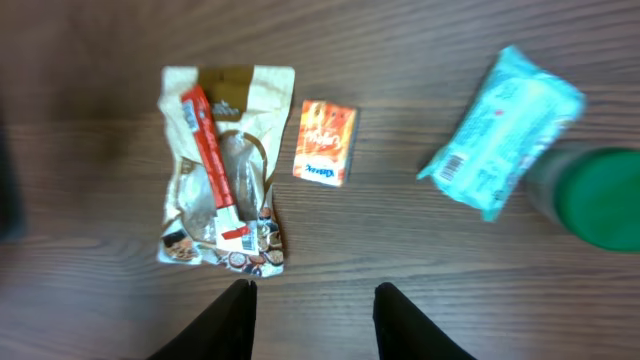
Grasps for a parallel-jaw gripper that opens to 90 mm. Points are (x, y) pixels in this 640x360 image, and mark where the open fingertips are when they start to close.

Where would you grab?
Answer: [[294, 135], [363, 149]]

